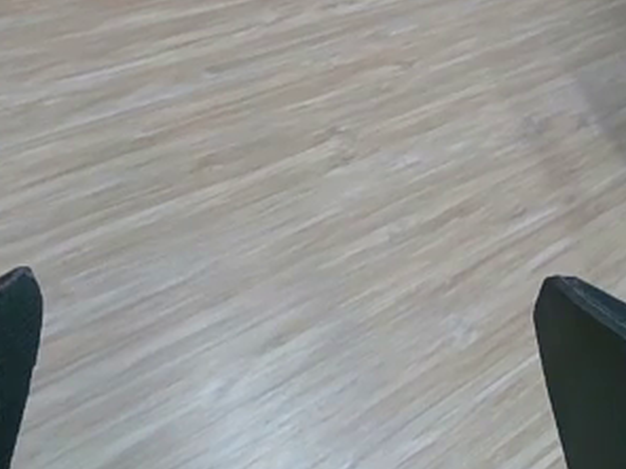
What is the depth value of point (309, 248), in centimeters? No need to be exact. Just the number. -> 31
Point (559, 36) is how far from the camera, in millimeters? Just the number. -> 416
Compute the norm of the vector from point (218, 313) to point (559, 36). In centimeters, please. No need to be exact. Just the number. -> 24
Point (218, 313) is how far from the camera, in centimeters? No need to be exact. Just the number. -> 28
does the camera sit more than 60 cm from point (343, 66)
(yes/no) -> No
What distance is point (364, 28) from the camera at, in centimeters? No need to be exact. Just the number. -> 36
